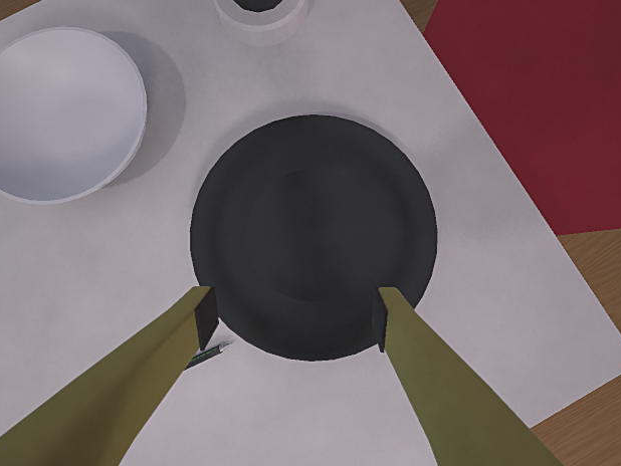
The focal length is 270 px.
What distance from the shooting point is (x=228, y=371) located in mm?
230

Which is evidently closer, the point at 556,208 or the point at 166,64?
the point at 166,64

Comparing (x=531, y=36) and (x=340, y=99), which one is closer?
(x=340, y=99)

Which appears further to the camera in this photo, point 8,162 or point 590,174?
point 590,174

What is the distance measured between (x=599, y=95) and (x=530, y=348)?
0.46 metres

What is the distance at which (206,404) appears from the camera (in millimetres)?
227

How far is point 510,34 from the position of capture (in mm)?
493

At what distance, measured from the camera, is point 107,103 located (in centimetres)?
25.6

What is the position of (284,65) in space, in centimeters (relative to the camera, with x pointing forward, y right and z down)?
(25.9, -2.5, -16.3)

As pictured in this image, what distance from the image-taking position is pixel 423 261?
0.22 meters

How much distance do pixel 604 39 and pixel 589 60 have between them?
3.1 centimetres

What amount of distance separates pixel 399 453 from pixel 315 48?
0.37 meters

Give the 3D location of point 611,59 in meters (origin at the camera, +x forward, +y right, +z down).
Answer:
(0.386, 0.440, -0.253)

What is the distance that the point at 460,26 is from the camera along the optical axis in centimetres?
57.7

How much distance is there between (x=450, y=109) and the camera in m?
0.25

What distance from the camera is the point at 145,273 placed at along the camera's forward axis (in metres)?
0.24

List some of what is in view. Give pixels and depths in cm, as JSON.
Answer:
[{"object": "plate", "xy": [312, 235], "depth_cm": 23.6}, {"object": "bowl", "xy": [62, 114], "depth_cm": 25.6}]

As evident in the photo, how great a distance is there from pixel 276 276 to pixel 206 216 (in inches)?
3.14
